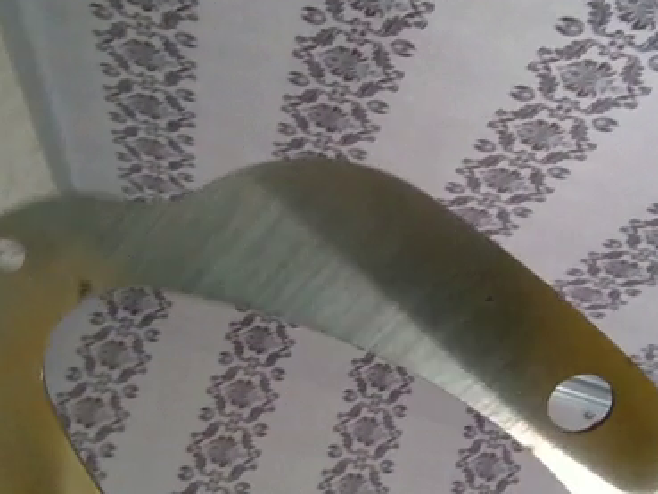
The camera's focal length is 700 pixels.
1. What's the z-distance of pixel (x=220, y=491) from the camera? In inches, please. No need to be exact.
roughly 26in
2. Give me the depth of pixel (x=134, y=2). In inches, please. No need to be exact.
roughly 18in
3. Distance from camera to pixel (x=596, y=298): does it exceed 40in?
no
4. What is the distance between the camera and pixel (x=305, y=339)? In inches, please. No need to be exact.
roughly 29in
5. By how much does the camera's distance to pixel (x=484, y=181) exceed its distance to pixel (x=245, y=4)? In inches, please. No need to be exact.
roughly 3in
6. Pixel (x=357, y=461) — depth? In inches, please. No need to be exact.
roughly 28in
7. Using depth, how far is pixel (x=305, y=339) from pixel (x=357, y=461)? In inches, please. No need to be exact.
roughly 5in
